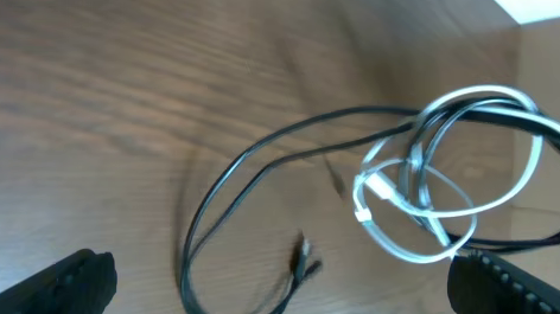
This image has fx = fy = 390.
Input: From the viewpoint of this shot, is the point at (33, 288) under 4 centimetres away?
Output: No
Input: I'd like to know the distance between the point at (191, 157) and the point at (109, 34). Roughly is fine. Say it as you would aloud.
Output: Ten centimetres
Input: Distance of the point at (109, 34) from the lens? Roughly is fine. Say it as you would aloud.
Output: Twenty-five centimetres
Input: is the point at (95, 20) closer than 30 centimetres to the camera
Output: Yes
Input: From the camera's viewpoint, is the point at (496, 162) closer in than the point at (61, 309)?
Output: No
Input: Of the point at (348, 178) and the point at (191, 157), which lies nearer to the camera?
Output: The point at (191, 157)
